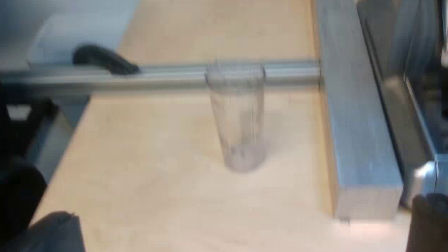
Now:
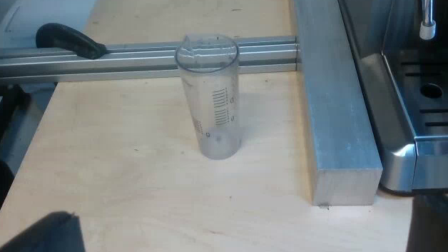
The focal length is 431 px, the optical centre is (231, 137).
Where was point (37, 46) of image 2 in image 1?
[72, 63]
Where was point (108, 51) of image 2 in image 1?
[141, 71]
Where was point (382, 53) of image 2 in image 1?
[404, 77]
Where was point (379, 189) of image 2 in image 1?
[399, 206]
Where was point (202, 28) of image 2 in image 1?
[229, 49]
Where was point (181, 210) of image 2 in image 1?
[205, 221]
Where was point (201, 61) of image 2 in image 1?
[230, 79]
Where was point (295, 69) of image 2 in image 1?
[318, 90]
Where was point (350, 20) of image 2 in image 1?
[373, 44]
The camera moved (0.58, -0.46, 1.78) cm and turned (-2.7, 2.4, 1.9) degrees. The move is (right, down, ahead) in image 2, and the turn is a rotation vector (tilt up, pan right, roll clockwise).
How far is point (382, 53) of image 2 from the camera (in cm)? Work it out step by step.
Same point in image 1: (404, 77)
Lens distortion: small
Without the rotation = (404, 77) rotated by (2.7, -2.4, -1.9) degrees = (382, 52)
Disparity in y = 52 - 53 = -1 px, too small to triangulate
Depth by eye: about 41.9 cm
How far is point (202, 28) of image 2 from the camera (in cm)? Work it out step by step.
Same point in image 1: (229, 49)
Lens distortion: small
Without the rotation = (229, 49) rotated by (2.7, -2.4, -1.9) degrees = (208, 28)
Disparity in x = 208 - 202 = 6 px, too small to triangulate
Depth by eye: about 56.4 cm
